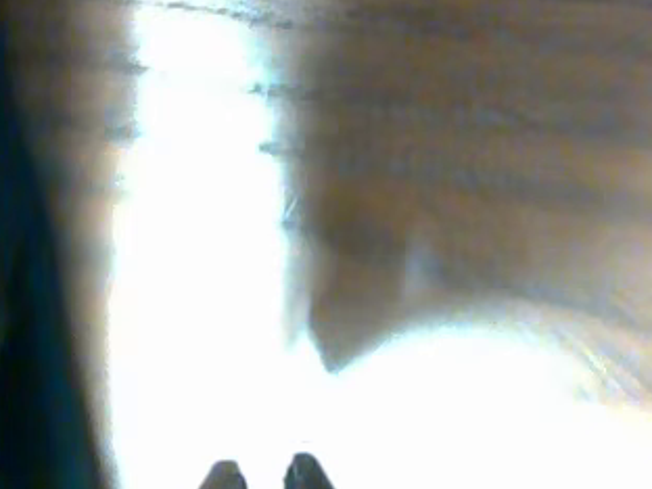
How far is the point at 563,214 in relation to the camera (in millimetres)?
92

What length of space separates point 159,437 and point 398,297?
0.167 ft

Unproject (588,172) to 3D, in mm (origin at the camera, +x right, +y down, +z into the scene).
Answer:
(33, -9, 89)

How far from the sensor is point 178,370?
0.11 metres

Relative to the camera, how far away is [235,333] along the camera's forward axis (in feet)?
0.35

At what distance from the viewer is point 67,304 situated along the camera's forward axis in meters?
0.11

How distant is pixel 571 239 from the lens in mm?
93

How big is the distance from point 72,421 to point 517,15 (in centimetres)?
9.6

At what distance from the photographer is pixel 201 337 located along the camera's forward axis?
107 millimetres

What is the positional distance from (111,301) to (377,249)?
43mm

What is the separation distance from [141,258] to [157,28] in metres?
0.03

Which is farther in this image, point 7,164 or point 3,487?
point 3,487

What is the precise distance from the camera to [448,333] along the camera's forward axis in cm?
10.1

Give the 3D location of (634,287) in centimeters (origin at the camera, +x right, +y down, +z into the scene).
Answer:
(4.1, 0.6, 9.5)

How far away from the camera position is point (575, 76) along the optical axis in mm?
84

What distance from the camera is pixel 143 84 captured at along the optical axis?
9.1 cm

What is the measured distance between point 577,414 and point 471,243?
33mm

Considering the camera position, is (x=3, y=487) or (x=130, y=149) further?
(x=3, y=487)

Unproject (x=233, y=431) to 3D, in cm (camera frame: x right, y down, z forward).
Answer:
(-1.6, 3.2, 11.4)

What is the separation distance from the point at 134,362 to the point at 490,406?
0.188 feet

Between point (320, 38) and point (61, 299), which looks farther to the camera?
point (61, 299)
